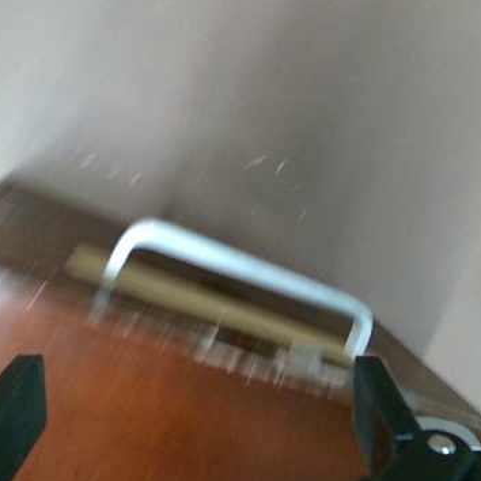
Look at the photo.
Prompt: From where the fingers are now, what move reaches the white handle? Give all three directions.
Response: Left 0.031 meters, up 0.012 meters, forward 0.155 meters.

